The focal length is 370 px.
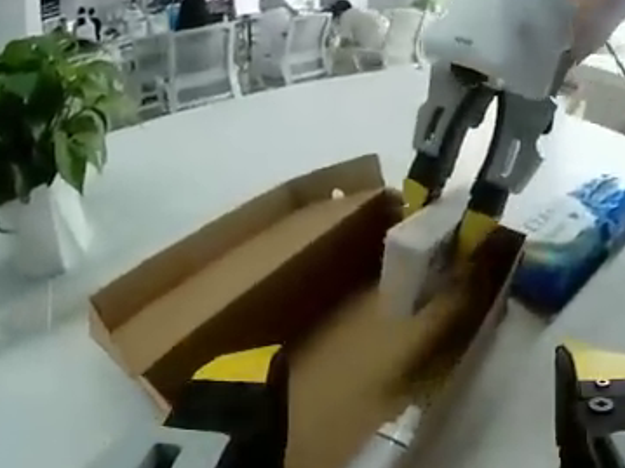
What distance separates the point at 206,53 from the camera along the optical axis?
6.966 ft

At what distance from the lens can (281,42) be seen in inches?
99.32

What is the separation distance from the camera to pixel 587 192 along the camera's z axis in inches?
14.89

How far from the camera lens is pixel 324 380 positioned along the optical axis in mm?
292

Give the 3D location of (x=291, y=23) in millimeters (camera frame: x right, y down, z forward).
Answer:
(-234, -1532, 2434)

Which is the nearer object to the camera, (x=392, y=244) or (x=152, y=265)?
(x=392, y=244)

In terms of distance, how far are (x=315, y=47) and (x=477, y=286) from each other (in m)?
2.777

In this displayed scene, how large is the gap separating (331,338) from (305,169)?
0.348 m

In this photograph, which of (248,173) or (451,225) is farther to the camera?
(248,173)

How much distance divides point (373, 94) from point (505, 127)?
32.86 inches

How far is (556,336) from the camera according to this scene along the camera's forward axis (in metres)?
0.286

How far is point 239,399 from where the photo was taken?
86 millimetres

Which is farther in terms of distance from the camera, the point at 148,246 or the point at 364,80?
the point at 364,80

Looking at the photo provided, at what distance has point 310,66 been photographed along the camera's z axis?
2.726m

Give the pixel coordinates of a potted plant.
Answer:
(13, 129)

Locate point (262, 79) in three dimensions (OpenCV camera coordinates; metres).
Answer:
(-0.453, -1.206, 2.765)

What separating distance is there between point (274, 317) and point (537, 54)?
0.259 metres

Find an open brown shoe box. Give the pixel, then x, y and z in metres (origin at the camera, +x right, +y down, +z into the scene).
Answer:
[230,294], at (-0.063, 0.045, 0.270)

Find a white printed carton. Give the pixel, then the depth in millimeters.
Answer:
[422,263], 207 millimeters

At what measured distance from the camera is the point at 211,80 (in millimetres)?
2238
